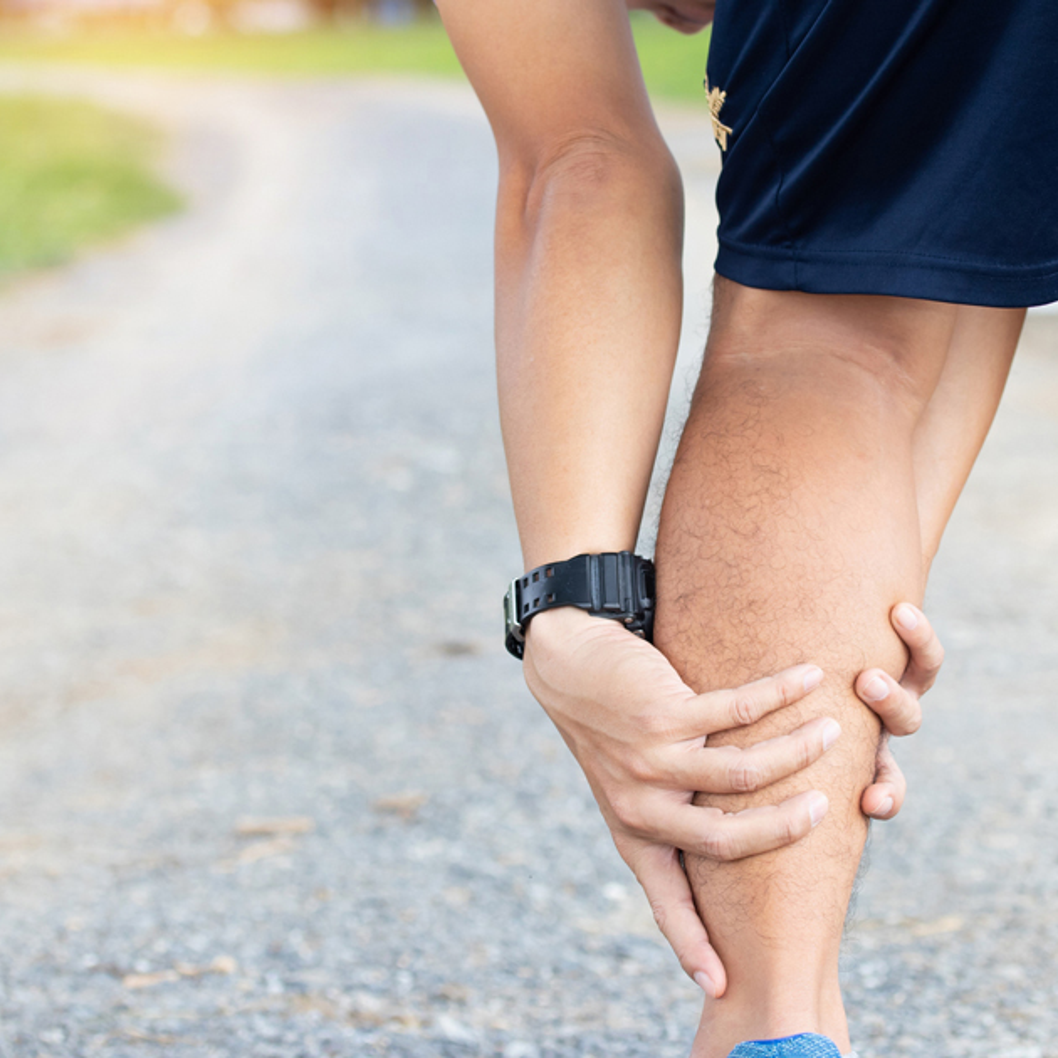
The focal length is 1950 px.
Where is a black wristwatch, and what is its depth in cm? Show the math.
Position in the image: (583, 593)
Edges: (506, 605), (652, 581)
Apparent size = √((652 − 506)² + (605 − 581)²) = 148 px
Actual size ≈ 7.0 cm
Distance = focal length × actual size ÷ apparent size = 1950 × 7.0 ÷ 148 = 92.2 cm
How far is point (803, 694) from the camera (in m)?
0.88
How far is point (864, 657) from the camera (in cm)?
89.3
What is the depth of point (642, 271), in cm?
98.6
